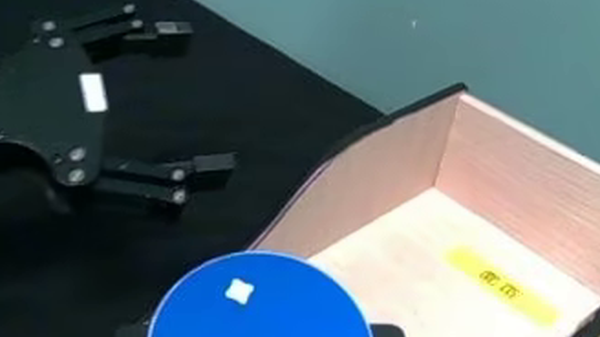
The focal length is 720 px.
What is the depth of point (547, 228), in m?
0.308
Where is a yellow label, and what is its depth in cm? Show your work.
Position in the image: (529, 303)
Edge pixels: (450, 249), (555, 322)
Size in pixels = √((555 − 450)² + (322 − 249)²) = 128 px
Real size ≈ 5.1 cm
Depth = focal length × real size ÷ size in pixels = 720 × 5.1 ÷ 128 = 28.7 cm
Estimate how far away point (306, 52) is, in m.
0.619
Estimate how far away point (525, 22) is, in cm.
45.0
